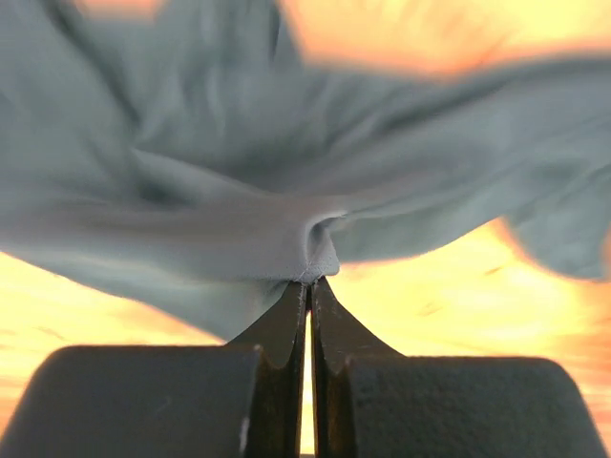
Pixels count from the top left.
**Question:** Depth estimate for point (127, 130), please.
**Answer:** Approx. 230 millimeters.

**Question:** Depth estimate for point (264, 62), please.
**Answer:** Approx. 243 millimeters.

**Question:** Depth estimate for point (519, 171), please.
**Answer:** Approx. 294 millimeters.

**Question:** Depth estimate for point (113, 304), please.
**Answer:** Approx. 253 millimeters.

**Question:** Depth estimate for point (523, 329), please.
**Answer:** Approx. 367 millimeters.

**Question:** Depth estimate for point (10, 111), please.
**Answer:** Approx. 213 millimeters.

